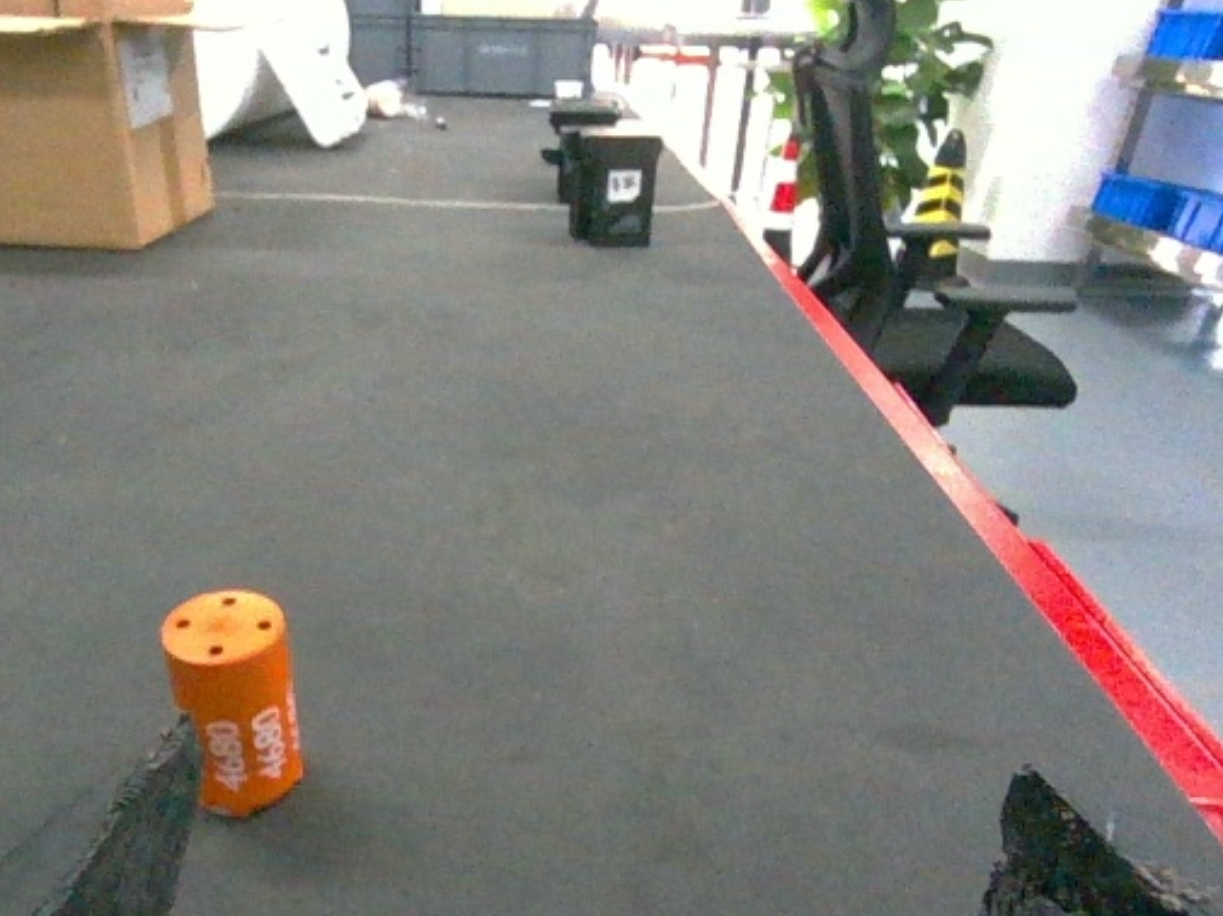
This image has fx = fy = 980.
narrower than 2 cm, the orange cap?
no
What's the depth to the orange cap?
roughly 35 cm
